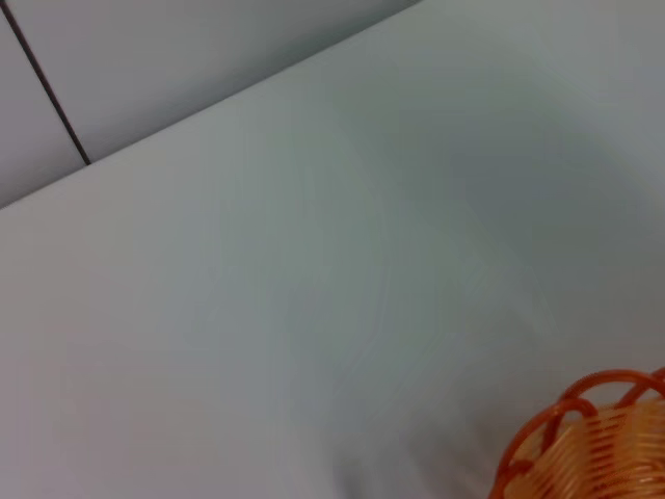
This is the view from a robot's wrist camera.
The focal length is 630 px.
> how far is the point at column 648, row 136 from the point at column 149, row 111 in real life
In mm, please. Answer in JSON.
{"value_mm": 228}
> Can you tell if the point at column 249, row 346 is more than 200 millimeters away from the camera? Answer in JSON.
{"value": true}
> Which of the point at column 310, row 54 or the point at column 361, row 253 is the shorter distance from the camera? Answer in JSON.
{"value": "point at column 361, row 253"}
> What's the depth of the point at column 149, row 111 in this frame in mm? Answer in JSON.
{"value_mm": 291}
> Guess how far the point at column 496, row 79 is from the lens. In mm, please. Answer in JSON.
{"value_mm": 305}
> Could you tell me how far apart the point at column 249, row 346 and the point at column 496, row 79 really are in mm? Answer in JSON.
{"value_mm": 174}
